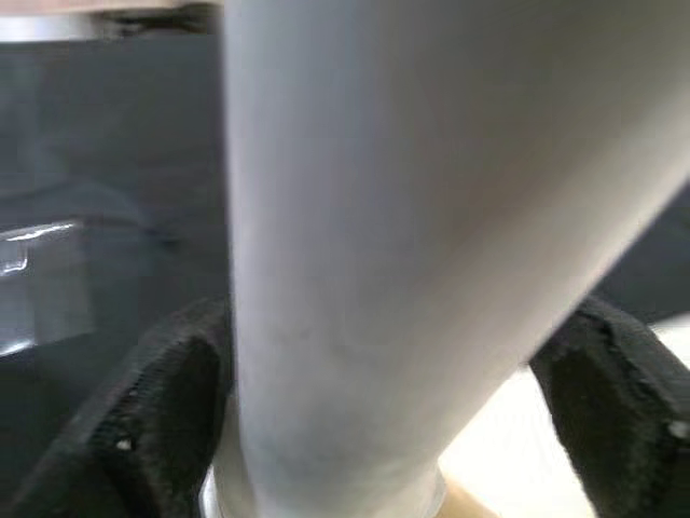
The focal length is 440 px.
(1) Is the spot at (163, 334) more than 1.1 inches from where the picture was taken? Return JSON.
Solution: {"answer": true}
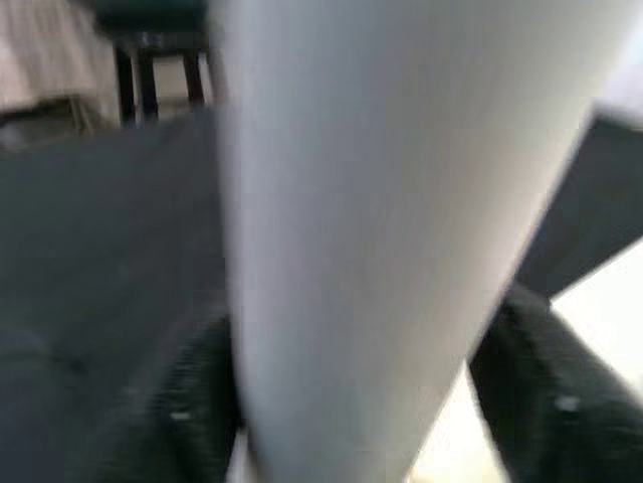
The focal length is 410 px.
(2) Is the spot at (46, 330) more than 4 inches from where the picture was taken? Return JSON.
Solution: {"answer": true}
